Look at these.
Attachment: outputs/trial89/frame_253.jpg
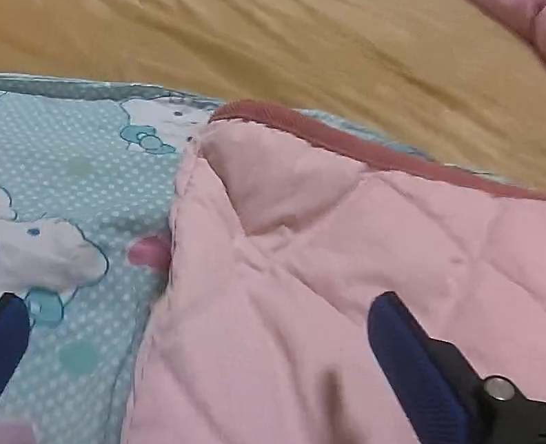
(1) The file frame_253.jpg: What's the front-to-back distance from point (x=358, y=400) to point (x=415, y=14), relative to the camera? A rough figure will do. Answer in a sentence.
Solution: Subtracting the depth of point (x=358, y=400) from that of point (x=415, y=14) gives 23 inches.
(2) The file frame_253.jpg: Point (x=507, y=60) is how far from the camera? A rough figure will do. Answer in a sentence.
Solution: Seen from the camera, point (x=507, y=60) lies at a depth of 31 inches.
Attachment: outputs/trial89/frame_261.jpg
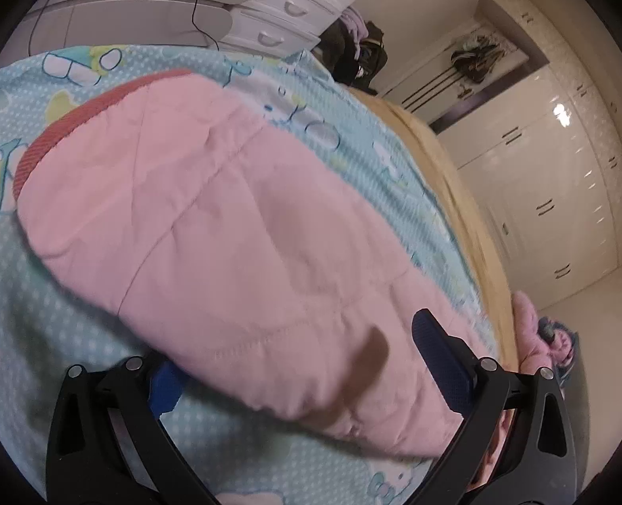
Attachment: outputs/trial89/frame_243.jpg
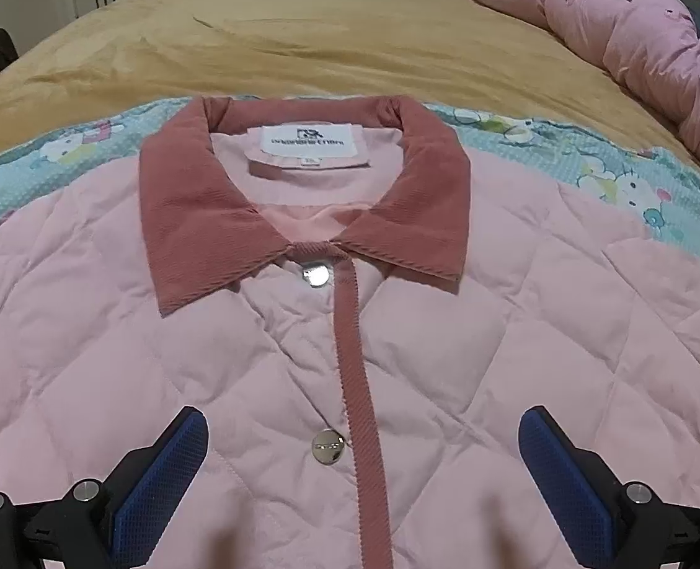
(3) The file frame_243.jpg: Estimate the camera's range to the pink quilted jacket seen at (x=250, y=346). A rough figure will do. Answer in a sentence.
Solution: Relative to the camera, the pink quilted jacket seen at (x=250, y=346) sits at a depth of 7 inches.
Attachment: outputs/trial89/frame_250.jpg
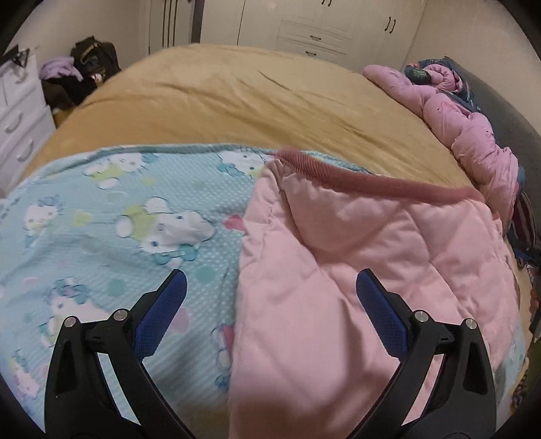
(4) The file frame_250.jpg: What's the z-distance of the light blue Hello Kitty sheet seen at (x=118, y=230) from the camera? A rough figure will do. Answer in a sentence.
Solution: Relative to the camera, the light blue Hello Kitty sheet seen at (x=118, y=230) sits at a depth of 8 inches.
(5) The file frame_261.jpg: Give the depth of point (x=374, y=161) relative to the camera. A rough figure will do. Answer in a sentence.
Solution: In camera coordinates, point (x=374, y=161) has a depth of 10 inches.
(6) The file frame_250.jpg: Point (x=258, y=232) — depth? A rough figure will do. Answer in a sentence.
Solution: From the lens, point (x=258, y=232) is about 8 inches away.
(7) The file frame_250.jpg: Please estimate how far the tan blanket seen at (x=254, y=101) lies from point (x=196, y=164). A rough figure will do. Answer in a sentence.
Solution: Between the tan blanket seen at (x=254, y=101) and point (x=196, y=164), the distance is 10 inches.
